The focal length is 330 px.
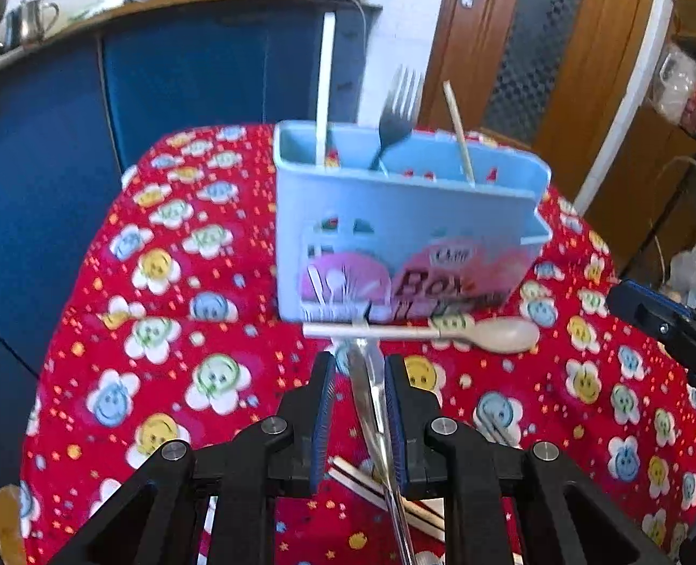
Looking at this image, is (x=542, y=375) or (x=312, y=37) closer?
(x=542, y=375)

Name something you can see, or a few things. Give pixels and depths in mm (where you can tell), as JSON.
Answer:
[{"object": "chopstick", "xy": [459, 132]}, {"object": "fork", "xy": [397, 119], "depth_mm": 184}, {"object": "metal utensil", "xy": [370, 409], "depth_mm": 178}, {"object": "white stick", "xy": [325, 87], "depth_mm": 170}, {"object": "red flower-print cloth", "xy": [166, 285], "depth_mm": 226}]

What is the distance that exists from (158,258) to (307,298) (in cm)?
13.5

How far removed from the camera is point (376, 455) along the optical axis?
16.0cm

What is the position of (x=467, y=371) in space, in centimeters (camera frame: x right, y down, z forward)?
(7.8, 5.9, 20.4)

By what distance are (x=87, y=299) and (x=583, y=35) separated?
1.649 meters

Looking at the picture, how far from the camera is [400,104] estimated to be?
0.592 ft

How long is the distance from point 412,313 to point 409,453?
0.159m

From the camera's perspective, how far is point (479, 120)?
4.170 ft

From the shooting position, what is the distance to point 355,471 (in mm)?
156

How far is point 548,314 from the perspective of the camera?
241 millimetres

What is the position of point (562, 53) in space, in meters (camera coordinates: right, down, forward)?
(0.873, -0.945, 0.904)

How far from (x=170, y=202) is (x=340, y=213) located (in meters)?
0.215

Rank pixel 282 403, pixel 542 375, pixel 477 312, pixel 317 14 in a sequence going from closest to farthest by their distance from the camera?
1. pixel 282 403
2. pixel 542 375
3. pixel 477 312
4. pixel 317 14

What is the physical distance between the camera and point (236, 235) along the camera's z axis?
265mm

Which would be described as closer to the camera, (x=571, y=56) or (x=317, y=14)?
(x=317, y=14)

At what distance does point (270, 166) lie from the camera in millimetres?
348

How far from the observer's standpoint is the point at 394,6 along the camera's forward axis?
106.0 cm
